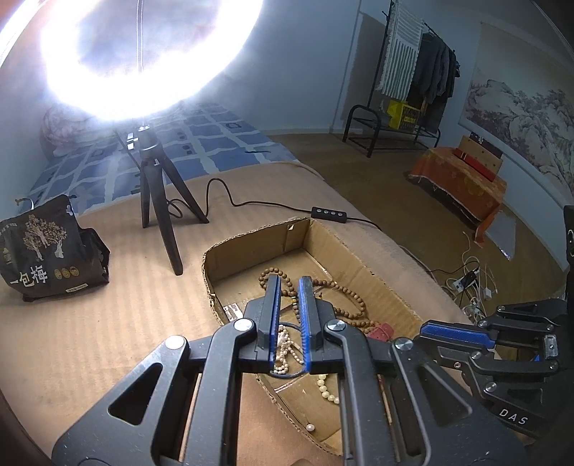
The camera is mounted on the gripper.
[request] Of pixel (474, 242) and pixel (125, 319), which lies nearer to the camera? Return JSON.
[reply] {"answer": "pixel (125, 319)"}
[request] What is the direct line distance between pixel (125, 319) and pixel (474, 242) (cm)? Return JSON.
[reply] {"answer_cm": 156.6}
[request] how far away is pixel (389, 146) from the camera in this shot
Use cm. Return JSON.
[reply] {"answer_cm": 200.3}
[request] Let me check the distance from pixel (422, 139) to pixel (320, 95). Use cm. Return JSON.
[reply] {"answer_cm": 186.8}
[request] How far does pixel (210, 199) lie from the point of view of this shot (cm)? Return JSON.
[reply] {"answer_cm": 41.8}
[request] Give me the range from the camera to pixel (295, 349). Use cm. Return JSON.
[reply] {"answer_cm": 22.3}
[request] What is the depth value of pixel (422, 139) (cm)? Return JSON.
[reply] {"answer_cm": 255.0}
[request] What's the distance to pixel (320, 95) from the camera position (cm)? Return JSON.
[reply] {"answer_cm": 164.9}
